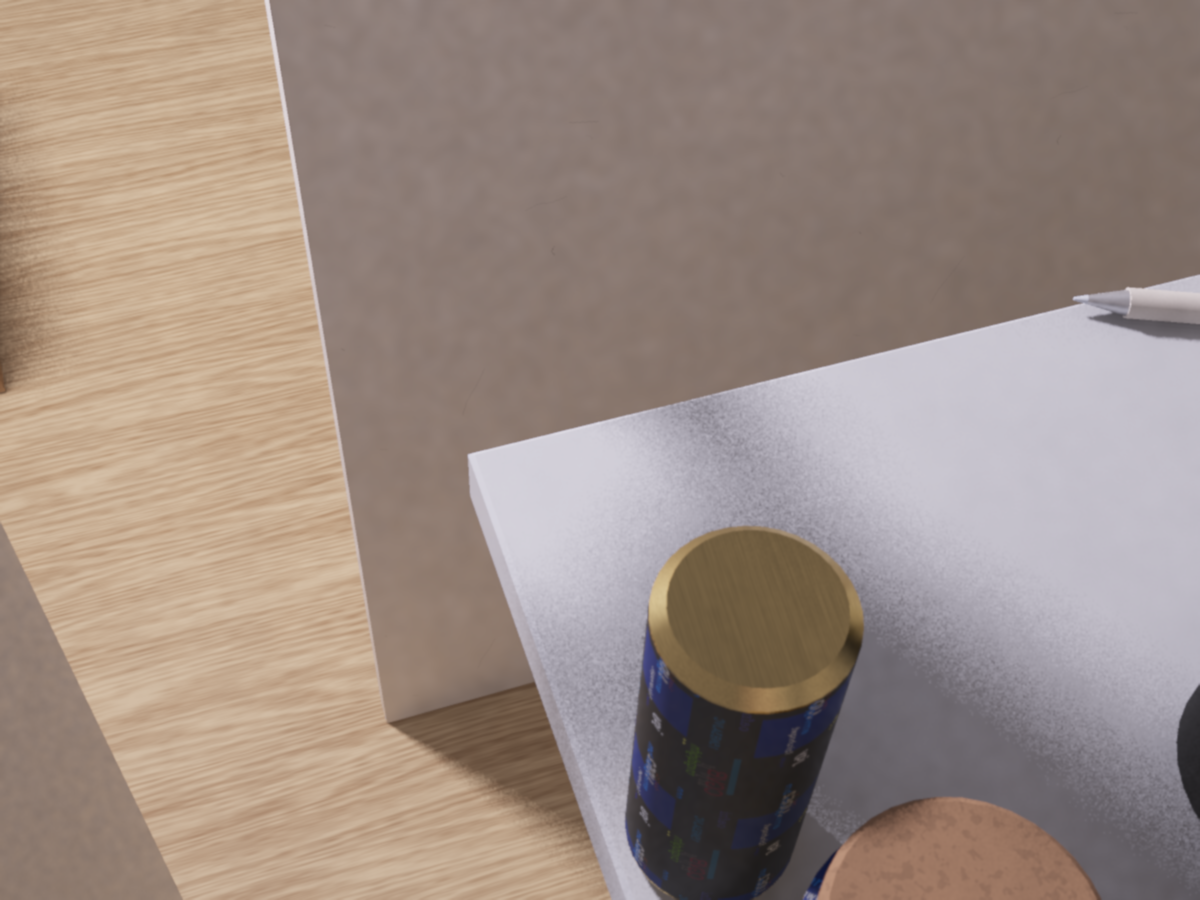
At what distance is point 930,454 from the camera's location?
580mm

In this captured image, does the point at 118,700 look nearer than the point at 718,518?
No

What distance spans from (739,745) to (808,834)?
0.120 m

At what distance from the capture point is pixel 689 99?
3.157 feet

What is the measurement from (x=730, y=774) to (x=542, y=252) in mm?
668

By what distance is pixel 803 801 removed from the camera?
43.0cm

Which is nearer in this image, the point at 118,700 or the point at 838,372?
the point at 838,372

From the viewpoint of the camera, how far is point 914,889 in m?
0.361

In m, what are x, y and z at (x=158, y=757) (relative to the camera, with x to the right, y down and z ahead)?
(-0.403, 0.280, 1.429)

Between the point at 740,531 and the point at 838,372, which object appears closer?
the point at 740,531

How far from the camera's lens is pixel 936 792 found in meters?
0.499

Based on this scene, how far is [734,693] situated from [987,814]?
6.7cm

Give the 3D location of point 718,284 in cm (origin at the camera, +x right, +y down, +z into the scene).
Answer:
(8.4, -11.7, 111.2)

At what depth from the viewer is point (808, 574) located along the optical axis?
0.388m

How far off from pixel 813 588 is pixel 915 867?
70mm

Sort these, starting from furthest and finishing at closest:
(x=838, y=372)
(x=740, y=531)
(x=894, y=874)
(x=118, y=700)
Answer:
(x=118, y=700), (x=838, y=372), (x=740, y=531), (x=894, y=874)

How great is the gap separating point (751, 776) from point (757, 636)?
0.141ft

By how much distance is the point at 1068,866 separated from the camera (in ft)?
1.198

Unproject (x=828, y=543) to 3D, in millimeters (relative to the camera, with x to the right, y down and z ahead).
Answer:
(81, 33, 555)

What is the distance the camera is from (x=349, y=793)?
1.414 metres

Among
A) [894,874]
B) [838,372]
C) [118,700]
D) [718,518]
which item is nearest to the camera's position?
[894,874]

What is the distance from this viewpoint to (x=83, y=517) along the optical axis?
158.4 cm
